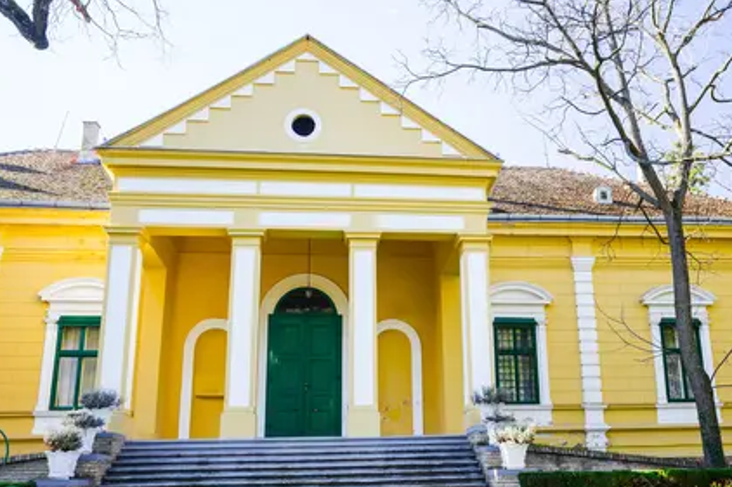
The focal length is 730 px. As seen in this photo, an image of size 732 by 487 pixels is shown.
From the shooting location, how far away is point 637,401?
16.8 meters

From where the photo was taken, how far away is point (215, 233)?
15480 millimetres

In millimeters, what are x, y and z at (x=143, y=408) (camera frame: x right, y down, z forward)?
(-4852, 3612, 16227)

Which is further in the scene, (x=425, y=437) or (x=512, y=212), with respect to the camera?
(x=512, y=212)

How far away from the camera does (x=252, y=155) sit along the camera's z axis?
607 inches

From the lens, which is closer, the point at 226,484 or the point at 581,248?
the point at 226,484

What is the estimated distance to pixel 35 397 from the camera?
54.2ft

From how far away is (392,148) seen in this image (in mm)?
15959

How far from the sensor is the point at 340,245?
18026 millimetres

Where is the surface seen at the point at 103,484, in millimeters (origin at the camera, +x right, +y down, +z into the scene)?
(-4240, 3912, 12024)

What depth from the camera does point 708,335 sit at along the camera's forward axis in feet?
57.3

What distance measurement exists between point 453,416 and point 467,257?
12.8 feet

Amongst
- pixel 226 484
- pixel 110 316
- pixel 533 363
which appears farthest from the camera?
pixel 533 363

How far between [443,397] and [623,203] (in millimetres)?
7260

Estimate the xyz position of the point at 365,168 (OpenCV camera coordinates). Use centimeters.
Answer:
(0, -159, 1559)

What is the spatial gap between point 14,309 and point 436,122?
34.1 ft

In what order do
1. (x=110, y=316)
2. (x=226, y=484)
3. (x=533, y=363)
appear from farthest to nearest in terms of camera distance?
1. (x=533, y=363)
2. (x=110, y=316)
3. (x=226, y=484)

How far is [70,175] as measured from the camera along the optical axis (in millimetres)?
19741

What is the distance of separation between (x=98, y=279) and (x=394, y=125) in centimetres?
769

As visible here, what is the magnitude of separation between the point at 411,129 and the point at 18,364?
10178mm

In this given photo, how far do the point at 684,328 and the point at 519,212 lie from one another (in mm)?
6293

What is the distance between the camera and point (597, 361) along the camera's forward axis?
17054 millimetres

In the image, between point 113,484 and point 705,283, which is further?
point 705,283
